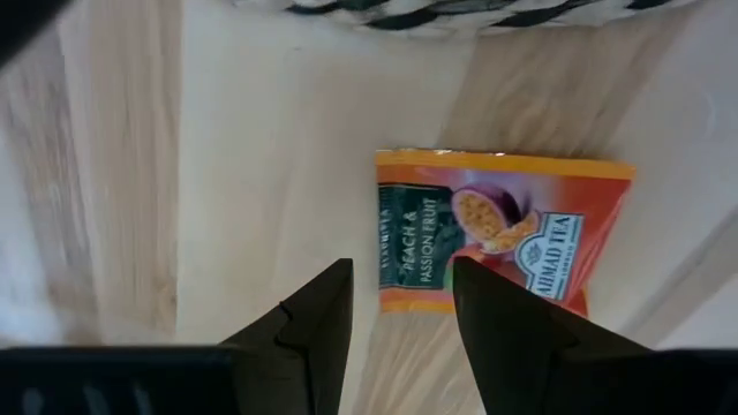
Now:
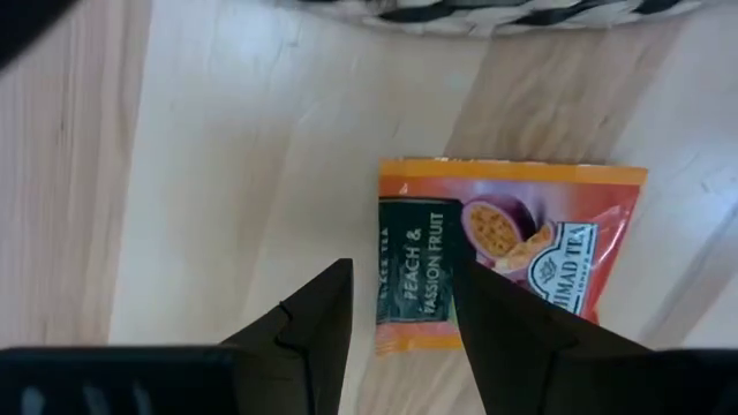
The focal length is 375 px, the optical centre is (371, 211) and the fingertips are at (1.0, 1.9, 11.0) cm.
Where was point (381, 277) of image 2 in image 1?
[381, 250]
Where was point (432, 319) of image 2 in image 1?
[430, 288]
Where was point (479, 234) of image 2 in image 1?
[467, 219]
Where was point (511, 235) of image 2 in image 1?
[497, 221]
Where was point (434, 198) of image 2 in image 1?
[426, 185]
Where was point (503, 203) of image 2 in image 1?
[490, 192]
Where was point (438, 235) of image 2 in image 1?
[431, 218]
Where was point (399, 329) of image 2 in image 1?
[401, 293]
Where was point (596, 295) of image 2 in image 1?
[581, 279]
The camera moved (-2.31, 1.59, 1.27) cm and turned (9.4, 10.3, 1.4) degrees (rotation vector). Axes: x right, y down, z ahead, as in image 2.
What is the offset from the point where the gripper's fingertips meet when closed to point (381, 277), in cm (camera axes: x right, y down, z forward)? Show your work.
In image 1: (381, 250)
Lens distortion: small
With the camera's turn undone = (381, 250) rotated by (-9.4, -10.3, -1.4) degrees = (314, 315)
Shift in x = 314 - 381 = -67 px
Pixels from centre = 314 - 371 = -57 px
Depth = (focal length * move right - pixels from centre * move ahead) / shift = (375 * (-2.31) - (-57) * 1.27) / (-67) = (-866.25 - (-72.39)) / (-67) = -793.86 / (-67) = 11.8 cm
Right of the camera = (x - centre x) * depth / focal length = (381 - 371) * 11.8 / 375 = 0.3 cm
Down from the camera = (y - centre y) * depth / focal length = (277 - 211) * 11.8 / 375 = 2.1 cm
Offset = (right, down, depth) - fingertips = (0.3, 2.1, 11.8) - (1.0, 1.9, 11.0) = (-0.7, 0.2, 0.8) cm
Would the fingertips close on that exact spot? maybe
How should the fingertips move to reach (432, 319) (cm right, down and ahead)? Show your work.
In image 1: (430, 288)
Lens distortion: small
With the camera's turn undone = (430, 288) rotated by (-9.4, -10.3, -1.4) degrees = (366, 353)
Shift in x = 366 - 432 = -66 px
Pixels from centre = 366 - 371 = -5 px
Depth = (focal length * move right - pixels from centre * move ahead) / shift = (375 * (-2.31) - (-5) * 1.27) / (-66) = (-866.25 - (-6.35)) / (-66) = -859.9 / (-66) = 13.0 cm
Right of the camera = (x - centre x) * depth / focal length = (432 - 371) * 13.0 / 375 = 2.1 cm
Down from the camera = (y - centre y) * depth / focal length = (319 - 211) * 13.0 / 375 = 3.7 cm
Offset = (right, down, depth) - fingertips = (2.1, 3.7, 13.0) - (1.0, 1.9, 11.0) = (1.1, 1.8, 2.0) cm
Would the fingertips close on that exact spot? no
